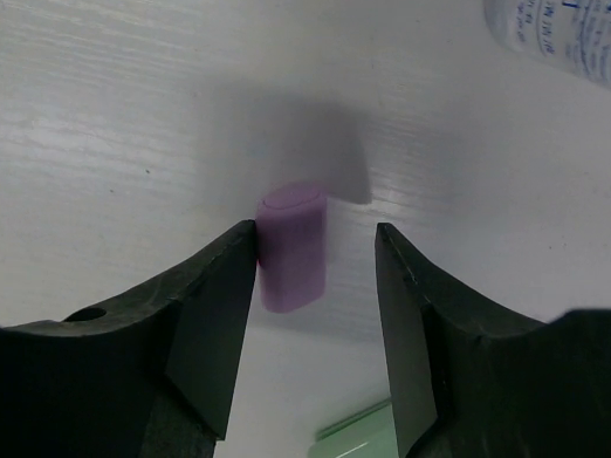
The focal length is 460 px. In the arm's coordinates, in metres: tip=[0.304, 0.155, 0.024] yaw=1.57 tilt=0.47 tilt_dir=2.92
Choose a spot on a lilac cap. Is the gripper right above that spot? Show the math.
Lilac cap: at (292, 214)
Going straight down, the gripper lands at: (314, 232)
Offset right in the image ≈ -0.007 m
Offset up in the image ≈ 0.011 m
Image right, in the arm's axes = (cos(yaw), sin(yaw)) = (cos(1.57), sin(1.57)) = (0.001, 1.000)
Image up, in the arm's axes = (-sin(yaw), cos(yaw)) = (-1.000, 0.001)
Move = offset right × image right + offset up × image up = -0.007 × (0.001, 1.000) + 0.011 × (-1.000, 0.001) = (-0.011, -0.007) m
New position = tip + move = (0.304, 0.155) + (-0.011, -0.007) = (0.293, 0.148) m
Length of the move = √((-0.011)² + (-0.007)²) = 0.013 m
Lined up (within 0.02 m)? 0.013 < 0.02, so yes
